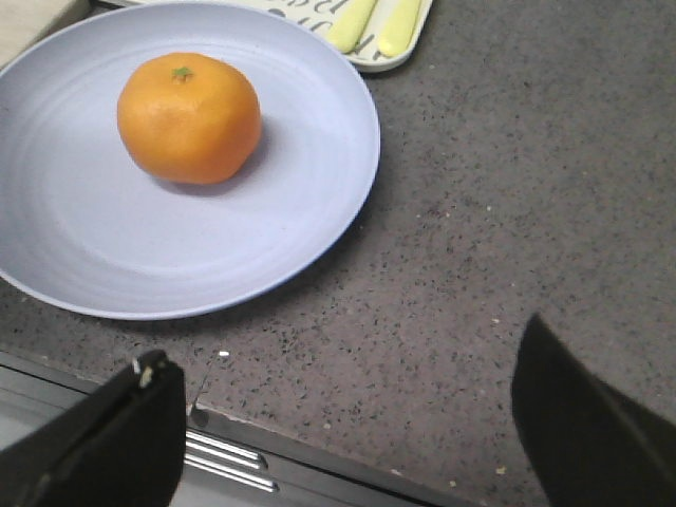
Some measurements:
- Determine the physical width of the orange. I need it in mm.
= 71
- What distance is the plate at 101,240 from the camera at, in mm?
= 280
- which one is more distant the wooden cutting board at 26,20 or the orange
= wooden cutting board
